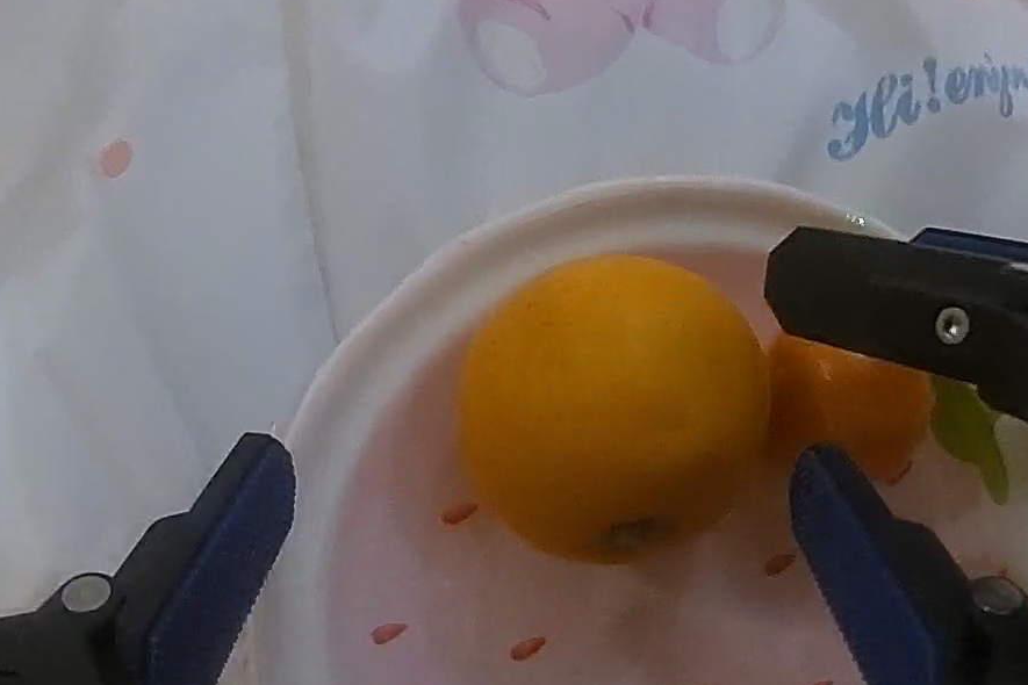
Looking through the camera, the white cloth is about 18 centimeters away.
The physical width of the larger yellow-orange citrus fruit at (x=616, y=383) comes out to 6 centimeters.
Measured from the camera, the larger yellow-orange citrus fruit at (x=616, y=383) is 12 centimeters away.
